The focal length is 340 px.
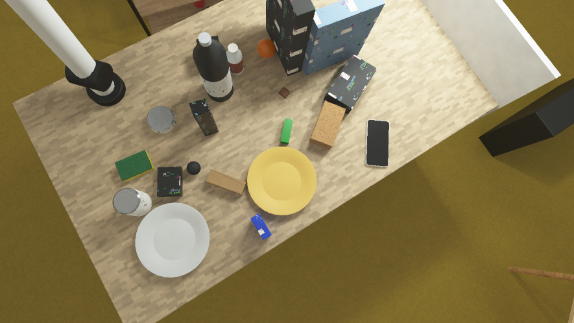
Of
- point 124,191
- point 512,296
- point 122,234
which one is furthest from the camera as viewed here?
point 512,296

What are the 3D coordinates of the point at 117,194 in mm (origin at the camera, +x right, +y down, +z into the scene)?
(-465, 92, 946)

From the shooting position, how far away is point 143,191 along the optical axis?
1061 millimetres

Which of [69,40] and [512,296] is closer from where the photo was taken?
[69,40]

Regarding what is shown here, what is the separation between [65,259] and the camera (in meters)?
1.729

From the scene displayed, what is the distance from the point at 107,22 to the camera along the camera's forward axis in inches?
78.93

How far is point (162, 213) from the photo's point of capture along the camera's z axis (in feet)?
3.403

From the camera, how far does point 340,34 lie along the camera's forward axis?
99.1cm

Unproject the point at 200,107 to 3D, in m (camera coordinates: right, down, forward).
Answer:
(-0.232, -0.145, 0.925)

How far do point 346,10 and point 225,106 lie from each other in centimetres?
47.5

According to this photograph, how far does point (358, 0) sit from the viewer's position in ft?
3.045

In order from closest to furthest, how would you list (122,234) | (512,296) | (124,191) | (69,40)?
(69,40) < (124,191) < (122,234) < (512,296)

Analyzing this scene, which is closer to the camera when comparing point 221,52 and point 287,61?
point 221,52

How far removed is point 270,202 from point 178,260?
32.1 centimetres

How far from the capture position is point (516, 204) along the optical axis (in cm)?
194.4

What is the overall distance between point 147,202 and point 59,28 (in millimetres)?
493

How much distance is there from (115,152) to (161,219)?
0.259 meters

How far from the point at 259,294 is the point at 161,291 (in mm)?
839

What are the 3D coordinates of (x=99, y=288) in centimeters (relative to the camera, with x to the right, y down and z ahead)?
(-93.2, 63.0, 171.3)

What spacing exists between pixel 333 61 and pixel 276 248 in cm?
104.3

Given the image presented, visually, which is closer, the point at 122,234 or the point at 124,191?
the point at 124,191

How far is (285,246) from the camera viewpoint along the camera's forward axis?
181.4 cm

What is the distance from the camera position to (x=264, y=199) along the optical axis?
106.9 centimetres
